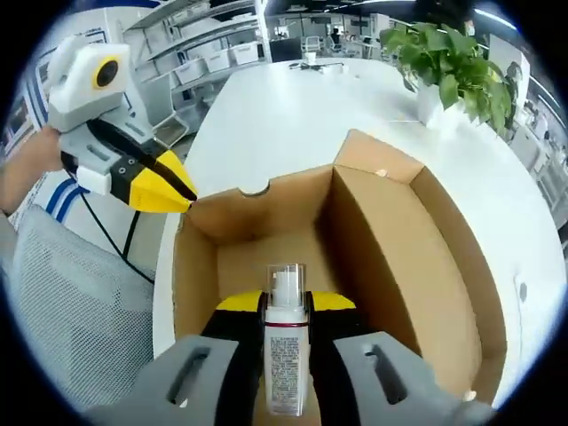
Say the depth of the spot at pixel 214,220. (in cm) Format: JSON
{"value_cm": 18.2}
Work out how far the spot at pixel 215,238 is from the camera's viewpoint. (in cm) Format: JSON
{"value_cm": 20.6}
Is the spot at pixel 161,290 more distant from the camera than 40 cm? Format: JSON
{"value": false}
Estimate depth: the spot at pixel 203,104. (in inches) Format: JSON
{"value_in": 74.7}
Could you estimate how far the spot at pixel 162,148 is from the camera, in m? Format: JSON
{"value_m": 0.127}
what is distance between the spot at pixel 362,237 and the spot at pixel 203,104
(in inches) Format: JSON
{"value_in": 96.6}
